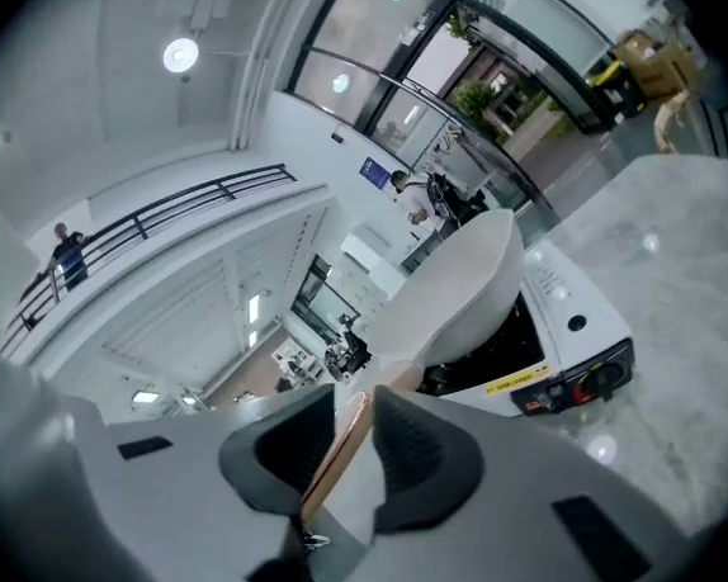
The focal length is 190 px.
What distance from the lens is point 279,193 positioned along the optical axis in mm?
2168

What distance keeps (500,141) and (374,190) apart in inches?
70.37

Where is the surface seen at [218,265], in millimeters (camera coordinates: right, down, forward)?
(-1823, -330, 2044)

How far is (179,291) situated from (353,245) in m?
2.370

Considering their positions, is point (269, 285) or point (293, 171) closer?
point (293, 171)

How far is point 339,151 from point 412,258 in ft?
6.166

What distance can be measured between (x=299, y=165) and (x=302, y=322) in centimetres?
395.3

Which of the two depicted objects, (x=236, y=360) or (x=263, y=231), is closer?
(x=263, y=231)

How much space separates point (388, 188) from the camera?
7.951 feet

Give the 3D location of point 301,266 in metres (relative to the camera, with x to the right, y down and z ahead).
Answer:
(-1.405, -0.547, 4.148)

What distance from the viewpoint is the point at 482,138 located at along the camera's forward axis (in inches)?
57.87

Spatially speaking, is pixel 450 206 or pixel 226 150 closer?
pixel 450 206

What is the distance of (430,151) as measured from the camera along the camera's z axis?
190.9cm

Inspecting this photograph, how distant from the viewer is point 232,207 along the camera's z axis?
68.31 inches

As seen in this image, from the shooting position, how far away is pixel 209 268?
1.914 metres

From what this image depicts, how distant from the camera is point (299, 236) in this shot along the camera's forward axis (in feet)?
11.461

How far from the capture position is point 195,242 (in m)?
1.465
